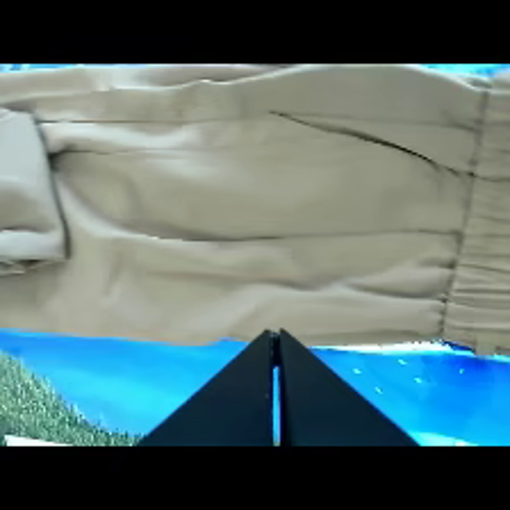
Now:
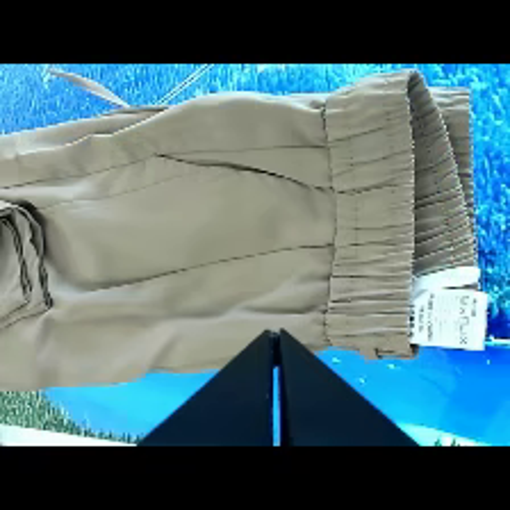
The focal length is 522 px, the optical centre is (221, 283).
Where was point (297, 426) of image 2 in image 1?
on the gripper
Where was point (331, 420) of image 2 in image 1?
on the gripper
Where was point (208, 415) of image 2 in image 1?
on the gripper
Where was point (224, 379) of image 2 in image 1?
on the gripper
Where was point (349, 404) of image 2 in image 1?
on the gripper
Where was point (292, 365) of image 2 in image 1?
on the gripper
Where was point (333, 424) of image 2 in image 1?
on the gripper
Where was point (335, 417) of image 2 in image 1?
on the gripper
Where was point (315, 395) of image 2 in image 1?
on the gripper
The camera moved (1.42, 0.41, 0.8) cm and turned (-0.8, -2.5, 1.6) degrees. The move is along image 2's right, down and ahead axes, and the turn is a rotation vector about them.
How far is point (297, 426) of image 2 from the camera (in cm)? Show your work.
In image 1: it moves with the camera, so can't triangulate
Depth ≈ 12.1 cm
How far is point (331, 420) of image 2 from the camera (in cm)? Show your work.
In image 1: it moves with the camera, so can't triangulate
Depth ≈ 10.8 cm
